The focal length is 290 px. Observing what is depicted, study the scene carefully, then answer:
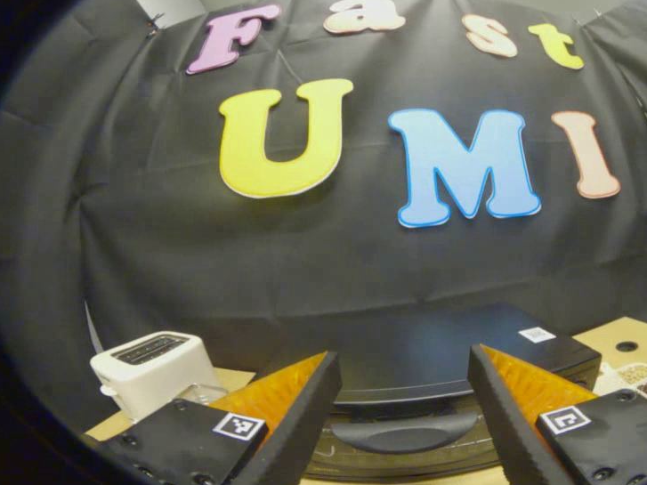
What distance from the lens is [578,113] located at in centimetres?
52.7

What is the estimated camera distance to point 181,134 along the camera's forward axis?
0.695m

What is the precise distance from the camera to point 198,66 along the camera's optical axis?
29.40 inches

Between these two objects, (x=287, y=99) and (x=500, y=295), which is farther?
(x=287, y=99)

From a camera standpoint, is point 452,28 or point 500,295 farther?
point 452,28

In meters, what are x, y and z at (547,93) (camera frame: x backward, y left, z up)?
(-0.552, -0.656, 0.524)

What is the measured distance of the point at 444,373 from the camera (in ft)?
0.763

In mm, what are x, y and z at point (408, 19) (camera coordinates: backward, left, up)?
(-654, -227, 867)

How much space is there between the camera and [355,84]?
25.45 inches

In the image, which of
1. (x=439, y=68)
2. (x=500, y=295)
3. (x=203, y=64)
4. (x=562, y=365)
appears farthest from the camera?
(x=203, y=64)

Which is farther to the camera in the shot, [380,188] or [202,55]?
[202,55]

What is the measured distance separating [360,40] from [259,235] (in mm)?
719

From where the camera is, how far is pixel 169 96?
0.734 m

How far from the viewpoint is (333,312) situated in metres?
0.620

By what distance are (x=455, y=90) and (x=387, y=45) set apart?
27.6 centimetres

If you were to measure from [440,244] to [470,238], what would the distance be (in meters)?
0.073

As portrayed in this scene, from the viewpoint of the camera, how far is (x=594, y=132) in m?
0.511

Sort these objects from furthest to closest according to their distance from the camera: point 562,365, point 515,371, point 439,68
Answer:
point 439,68, point 562,365, point 515,371

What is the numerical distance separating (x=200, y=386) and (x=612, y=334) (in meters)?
0.894

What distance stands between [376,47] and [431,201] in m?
0.573

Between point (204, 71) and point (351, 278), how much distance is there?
874 mm

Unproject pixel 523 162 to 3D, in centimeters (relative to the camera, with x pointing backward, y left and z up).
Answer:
(-55.2, -48.9, 22.6)

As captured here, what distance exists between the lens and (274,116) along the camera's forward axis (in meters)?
0.670
